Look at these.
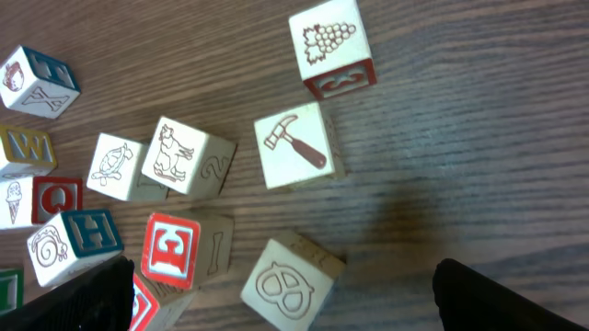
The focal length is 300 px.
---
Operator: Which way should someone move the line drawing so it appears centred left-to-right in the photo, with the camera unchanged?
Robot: right
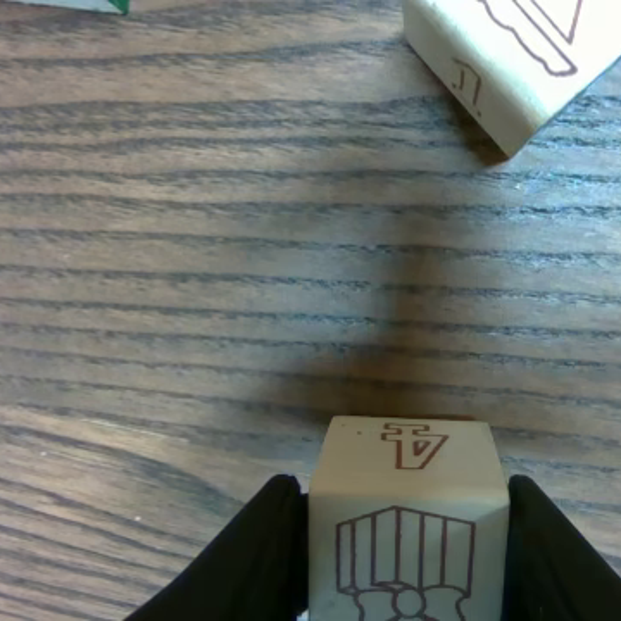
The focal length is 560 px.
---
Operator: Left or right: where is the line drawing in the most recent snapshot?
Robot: right
